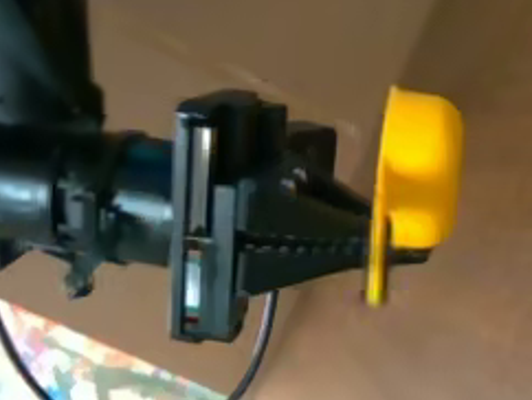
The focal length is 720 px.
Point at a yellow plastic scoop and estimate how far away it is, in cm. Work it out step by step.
Pixel: (423, 130)
Edge pixels: (375, 195), (454, 205)
Size in the image = sqrt((454 - 375)**2 + (205 - 195)**2) = 80 px
Physical size ~ 3.0 cm
Distance from the camera = focal length * physical size / size in the image = 720 * 3.0 / 80 = 27.0 cm
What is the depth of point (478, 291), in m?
0.49
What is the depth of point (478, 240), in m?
0.53
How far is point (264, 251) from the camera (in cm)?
28.4
